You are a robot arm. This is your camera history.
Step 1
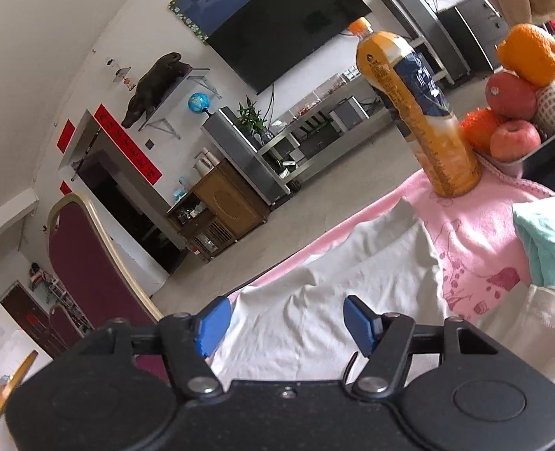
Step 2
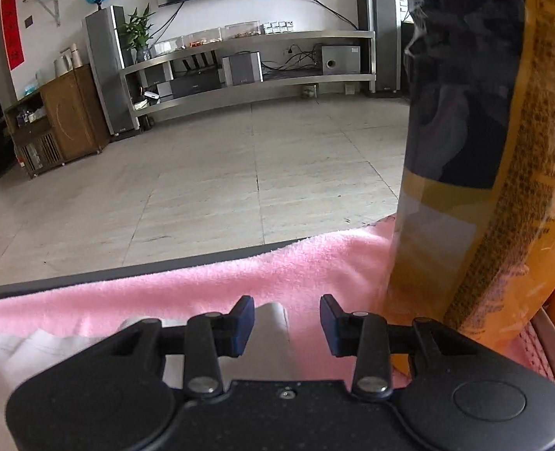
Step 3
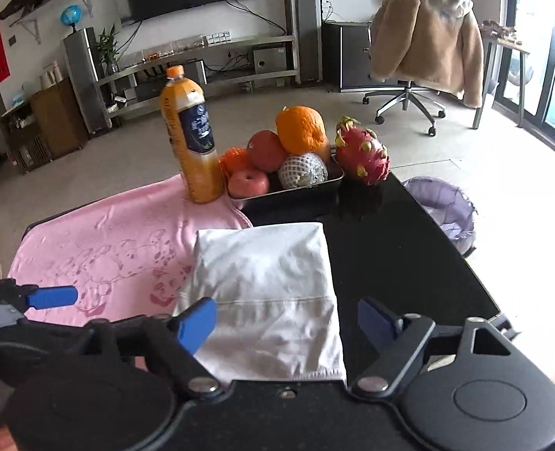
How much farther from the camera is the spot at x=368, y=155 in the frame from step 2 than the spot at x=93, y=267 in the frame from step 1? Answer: 0.52 m
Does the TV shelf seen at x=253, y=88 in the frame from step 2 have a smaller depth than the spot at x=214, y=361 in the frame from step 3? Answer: no
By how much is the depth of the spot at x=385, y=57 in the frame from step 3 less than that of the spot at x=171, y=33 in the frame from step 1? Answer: 0.85 m
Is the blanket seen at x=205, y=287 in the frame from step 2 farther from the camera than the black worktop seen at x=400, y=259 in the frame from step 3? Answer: no
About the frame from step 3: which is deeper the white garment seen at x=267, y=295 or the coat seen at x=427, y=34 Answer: the coat
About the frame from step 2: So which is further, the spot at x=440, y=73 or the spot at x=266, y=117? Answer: the spot at x=266, y=117
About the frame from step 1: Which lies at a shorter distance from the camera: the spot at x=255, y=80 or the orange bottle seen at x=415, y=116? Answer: the orange bottle seen at x=415, y=116
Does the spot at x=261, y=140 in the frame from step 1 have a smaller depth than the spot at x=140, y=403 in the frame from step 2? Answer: no
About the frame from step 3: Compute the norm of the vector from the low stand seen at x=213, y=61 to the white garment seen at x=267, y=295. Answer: 2.42 m
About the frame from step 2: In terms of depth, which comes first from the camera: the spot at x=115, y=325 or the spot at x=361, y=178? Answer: the spot at x=115, y=325
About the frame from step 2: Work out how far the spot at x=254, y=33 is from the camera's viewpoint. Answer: 1.60 m
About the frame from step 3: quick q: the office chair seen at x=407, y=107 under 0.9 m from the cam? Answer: no
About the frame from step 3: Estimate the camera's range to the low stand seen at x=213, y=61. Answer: 2.18 m
